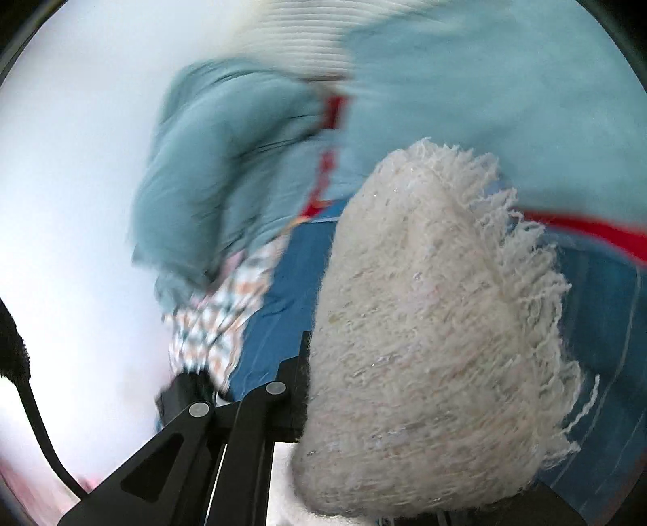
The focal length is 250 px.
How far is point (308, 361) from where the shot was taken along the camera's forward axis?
83mm

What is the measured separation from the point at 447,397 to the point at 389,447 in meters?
0.020

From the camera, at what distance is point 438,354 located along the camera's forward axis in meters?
0.063

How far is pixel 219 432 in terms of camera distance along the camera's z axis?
0.058 m

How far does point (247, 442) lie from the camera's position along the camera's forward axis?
0.050 metres

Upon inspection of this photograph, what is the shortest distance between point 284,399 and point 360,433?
2.7 cm

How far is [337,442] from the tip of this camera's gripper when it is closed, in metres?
0.075

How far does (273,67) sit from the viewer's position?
0.353 metres

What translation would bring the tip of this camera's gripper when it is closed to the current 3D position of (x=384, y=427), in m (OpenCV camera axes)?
(0.015, 0.005, -0.077)

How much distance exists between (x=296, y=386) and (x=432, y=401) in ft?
0.144

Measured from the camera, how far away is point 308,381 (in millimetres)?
76

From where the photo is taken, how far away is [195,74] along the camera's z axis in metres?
0.307

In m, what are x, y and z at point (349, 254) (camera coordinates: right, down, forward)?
(0.012, -0.005, 0.112)

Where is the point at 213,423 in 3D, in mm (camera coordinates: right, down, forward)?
(-34, 49, 59)

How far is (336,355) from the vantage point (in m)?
0.080

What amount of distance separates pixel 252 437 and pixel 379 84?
0.960 ft

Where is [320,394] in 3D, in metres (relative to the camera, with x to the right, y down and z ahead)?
(-0.001, 0.040, 0.070)

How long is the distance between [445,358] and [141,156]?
572 mm

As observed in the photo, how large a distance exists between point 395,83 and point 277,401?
262 mm

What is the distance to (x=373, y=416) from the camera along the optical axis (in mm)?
57
